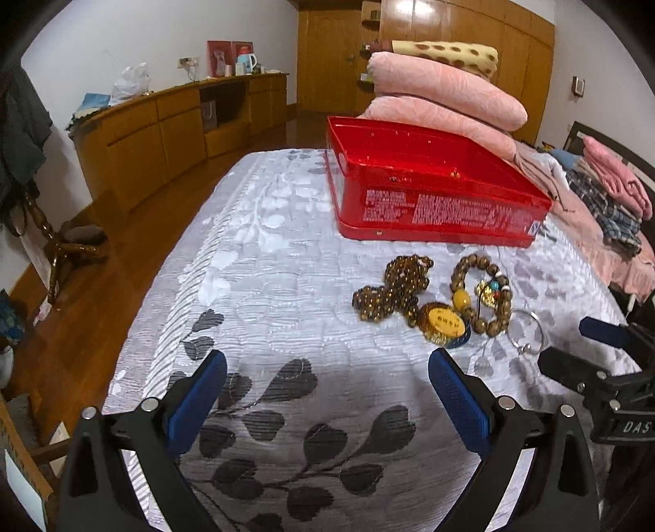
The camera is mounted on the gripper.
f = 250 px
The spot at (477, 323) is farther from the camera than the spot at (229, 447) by 5 cm.
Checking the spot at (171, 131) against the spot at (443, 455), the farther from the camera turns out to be the spot at (171, 131).
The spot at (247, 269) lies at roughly 18 cm from the camera.
